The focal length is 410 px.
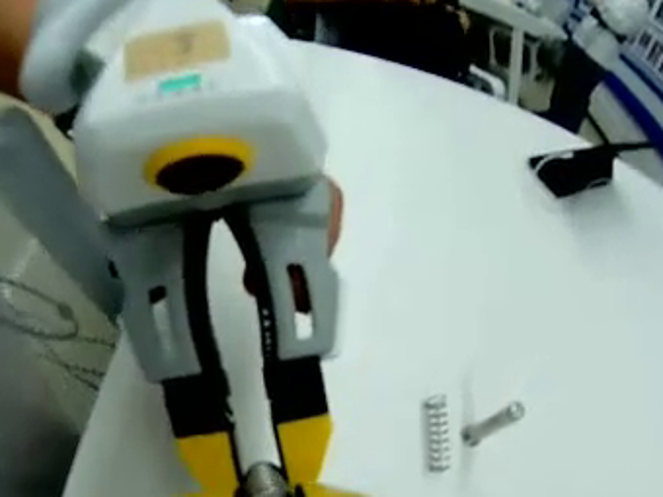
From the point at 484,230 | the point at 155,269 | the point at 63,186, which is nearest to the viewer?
the point at 155,269

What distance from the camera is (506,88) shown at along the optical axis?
201.6cm

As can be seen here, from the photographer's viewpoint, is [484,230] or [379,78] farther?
[379,78]

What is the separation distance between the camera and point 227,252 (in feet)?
1.025

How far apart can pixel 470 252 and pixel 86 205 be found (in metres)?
0.326

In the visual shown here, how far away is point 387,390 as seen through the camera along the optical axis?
26.9 centimetres

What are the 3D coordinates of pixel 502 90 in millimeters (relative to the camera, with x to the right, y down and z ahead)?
(548, -502, 1152)

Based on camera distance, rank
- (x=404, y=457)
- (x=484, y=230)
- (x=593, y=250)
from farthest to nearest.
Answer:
(x=593, y=250) → (x=484, y=230) → (x=404, y=457)

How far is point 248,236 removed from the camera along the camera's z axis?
148 mm

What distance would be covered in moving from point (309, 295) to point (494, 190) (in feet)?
1.250

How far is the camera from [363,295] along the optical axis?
0.316 metres

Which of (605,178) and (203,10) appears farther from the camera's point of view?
(605,178)

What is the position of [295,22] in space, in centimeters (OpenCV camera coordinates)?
(-8.5, -69.3, 111.5)

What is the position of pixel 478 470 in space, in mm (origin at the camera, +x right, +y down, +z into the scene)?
(109, 150, 244)

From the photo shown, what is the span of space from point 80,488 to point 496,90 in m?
1.337

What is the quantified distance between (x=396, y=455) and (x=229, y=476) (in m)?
0.148

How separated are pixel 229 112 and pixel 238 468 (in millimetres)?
122

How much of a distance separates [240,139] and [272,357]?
0.081 m

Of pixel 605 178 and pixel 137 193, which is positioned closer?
pixel 137 193

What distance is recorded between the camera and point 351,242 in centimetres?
34.8

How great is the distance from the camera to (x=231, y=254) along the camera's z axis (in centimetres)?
31.2

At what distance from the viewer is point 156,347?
131 millimetres

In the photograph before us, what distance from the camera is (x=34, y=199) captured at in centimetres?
19.5
